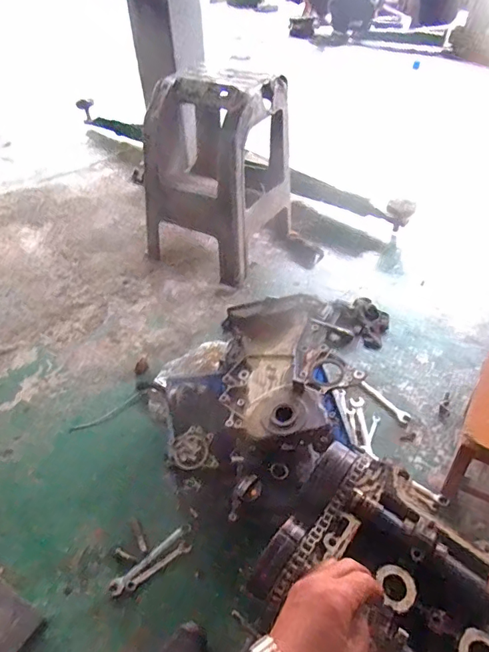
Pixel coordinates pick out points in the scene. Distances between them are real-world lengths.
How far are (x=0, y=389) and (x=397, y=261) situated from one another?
141.5 centimetres

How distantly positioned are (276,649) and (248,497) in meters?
0.591

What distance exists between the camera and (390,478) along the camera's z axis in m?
0.524

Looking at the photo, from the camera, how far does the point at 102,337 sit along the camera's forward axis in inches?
58.71

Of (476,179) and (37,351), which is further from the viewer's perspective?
(476,179)

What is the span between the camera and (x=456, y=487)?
1017mm

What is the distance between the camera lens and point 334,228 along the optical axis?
1.856m

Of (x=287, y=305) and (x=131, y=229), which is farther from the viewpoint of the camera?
(x=131, y=229)

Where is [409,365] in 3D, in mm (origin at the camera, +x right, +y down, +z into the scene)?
(488, 117, 1368)

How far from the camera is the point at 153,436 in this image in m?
1.202

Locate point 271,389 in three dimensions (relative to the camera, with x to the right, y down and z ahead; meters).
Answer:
(0.060, 0.141, 1.033)

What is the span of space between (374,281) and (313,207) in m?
0.447

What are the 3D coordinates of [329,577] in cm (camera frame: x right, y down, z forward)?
(7.3, 21.5, 39.5)

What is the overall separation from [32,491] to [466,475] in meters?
1.011

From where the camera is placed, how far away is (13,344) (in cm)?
146.2

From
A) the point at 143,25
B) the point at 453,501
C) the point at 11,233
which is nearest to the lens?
the point at 453,501

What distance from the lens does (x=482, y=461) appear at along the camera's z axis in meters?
1.001

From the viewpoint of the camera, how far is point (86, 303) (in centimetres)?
160.5

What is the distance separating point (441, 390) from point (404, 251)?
2.211ft

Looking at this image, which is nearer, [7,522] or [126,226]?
[7,522]

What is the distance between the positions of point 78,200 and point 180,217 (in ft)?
2.554

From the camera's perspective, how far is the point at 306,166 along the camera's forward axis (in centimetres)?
187.2

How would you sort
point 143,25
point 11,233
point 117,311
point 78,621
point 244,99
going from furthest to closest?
point 11,233 → point 143,25 → point 117,311 → point 244,99 → point 78,621
